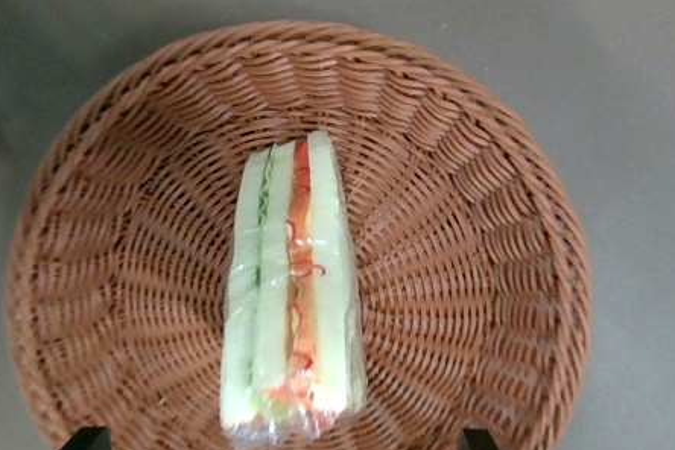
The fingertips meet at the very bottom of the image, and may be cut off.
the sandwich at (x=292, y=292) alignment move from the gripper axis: left by 4 mm and up by 20 mm
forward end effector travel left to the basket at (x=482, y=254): 169 mm
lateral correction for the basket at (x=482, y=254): right
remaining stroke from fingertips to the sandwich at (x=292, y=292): 85 mm
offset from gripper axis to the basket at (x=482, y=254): right by 95 mm and up by 21 mm
